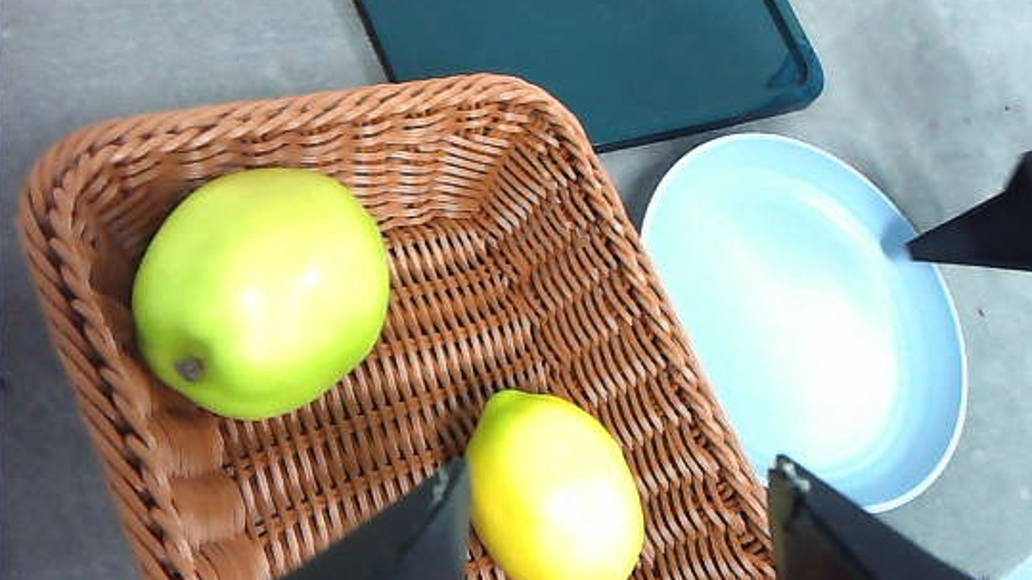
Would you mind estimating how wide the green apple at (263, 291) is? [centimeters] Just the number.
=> 7.9
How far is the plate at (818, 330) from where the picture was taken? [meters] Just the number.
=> 0.468
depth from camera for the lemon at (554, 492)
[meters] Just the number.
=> 0.289
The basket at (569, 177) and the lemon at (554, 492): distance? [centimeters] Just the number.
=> 13.3
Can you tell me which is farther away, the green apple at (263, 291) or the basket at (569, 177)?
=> basket
